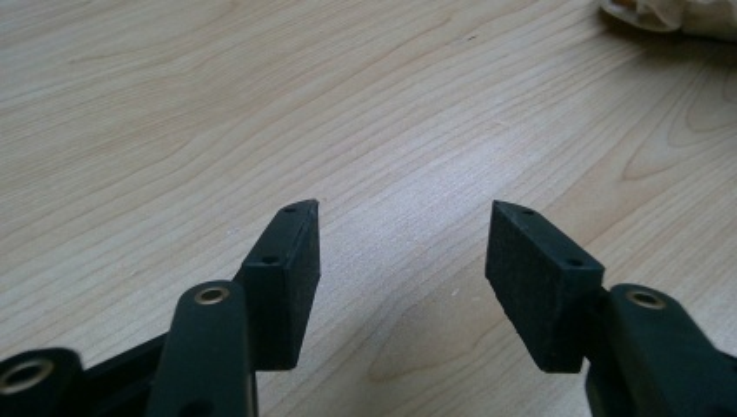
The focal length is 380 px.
- Please estimate how far the spot at x=84, y=40 lies from the spot at x=671, y=56. [cm] Reply in plain English.
- Looks like 32.5 centimeters.
- Please estimate how far the spot at x=661, y=379 lies from the spot at x=84, y=101. [cm] Reply in plain English.
- Looks like 24.6 centimeters.
- Please estimate how far the spot at x=390, y=306 lies from the spot at x=458, y=351. [cm] Reply in plain English.
- Looks like 2.7 centimeters.
